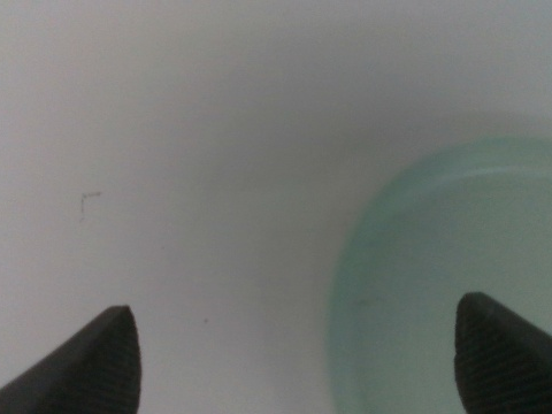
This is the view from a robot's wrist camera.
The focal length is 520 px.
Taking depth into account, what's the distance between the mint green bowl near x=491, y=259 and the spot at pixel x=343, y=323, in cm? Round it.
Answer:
7 cm
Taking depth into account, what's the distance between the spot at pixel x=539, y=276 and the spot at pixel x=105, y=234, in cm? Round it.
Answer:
18 cm
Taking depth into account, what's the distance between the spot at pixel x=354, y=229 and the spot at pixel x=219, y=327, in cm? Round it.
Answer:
7 cm
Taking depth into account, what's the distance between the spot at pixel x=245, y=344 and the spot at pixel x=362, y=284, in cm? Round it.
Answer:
5 cm
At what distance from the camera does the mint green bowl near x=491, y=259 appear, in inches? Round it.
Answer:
9 in
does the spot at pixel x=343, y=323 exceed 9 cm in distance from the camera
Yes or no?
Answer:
Yes
